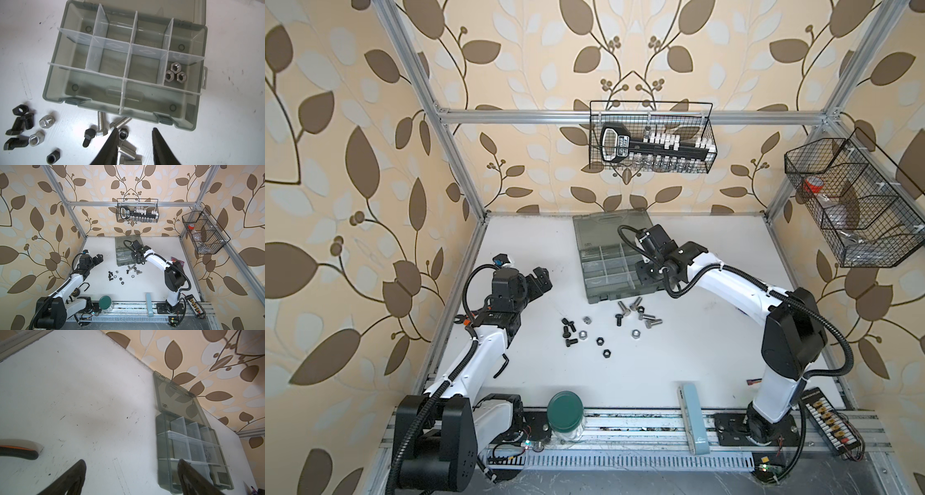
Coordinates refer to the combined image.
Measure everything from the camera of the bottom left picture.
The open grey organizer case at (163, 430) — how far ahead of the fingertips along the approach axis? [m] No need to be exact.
~0.16 m
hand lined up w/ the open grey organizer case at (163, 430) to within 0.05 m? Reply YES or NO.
NO
